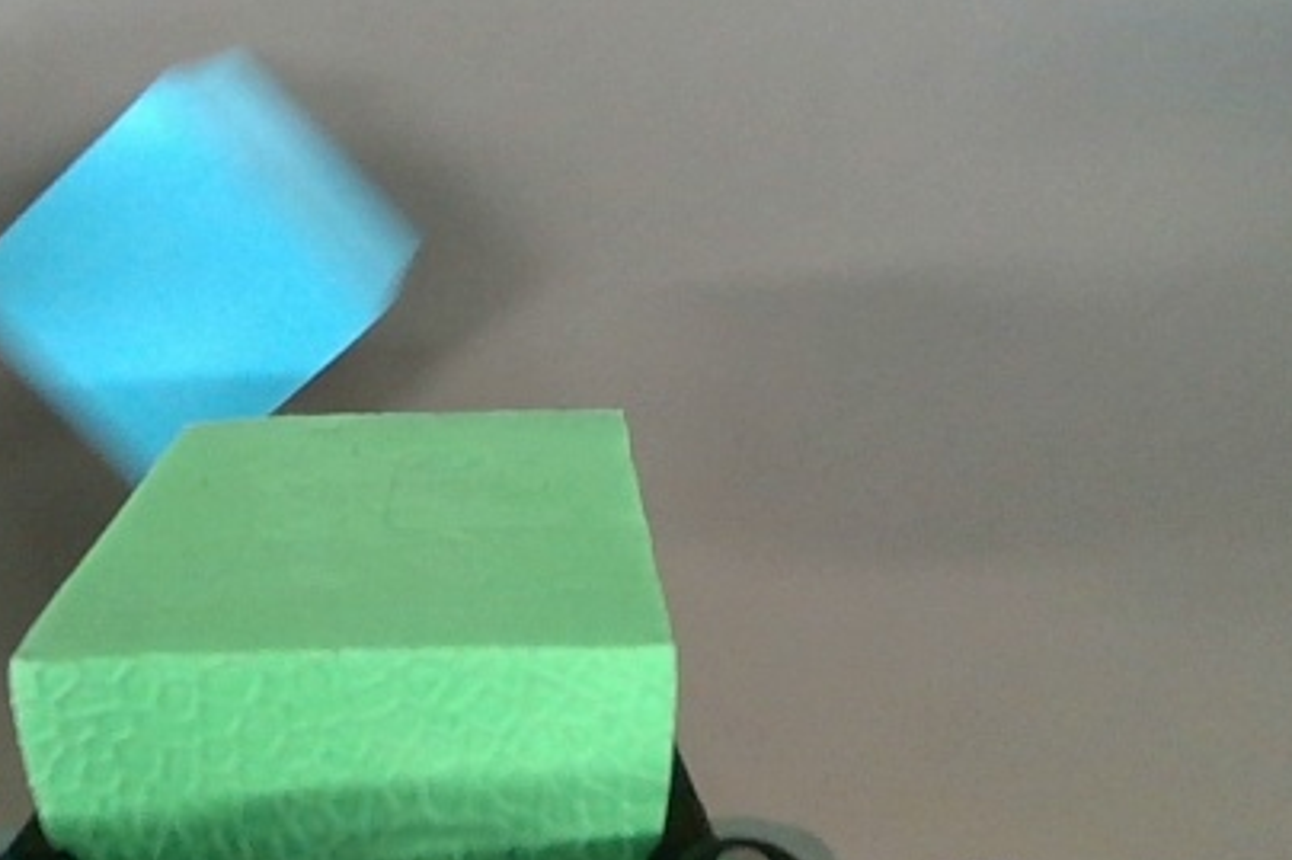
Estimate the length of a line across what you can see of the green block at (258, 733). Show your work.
Actual span ≈ 5.9 cm
Endpoints: (20, 733), (673, 733)
Apparent span = 673 - 20 = 653 px
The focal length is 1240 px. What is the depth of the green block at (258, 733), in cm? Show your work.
Depth = focal length × actual span / apparent span = 1240 × 5.9 / 653 = 11.2 cm
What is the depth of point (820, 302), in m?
0.289
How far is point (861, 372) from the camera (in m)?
0.293
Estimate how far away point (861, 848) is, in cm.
32.5
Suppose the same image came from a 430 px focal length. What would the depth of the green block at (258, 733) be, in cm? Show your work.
Depth = focal length × actual span / apparent span = 430 × 5.9 / 653 = 3.9 cm
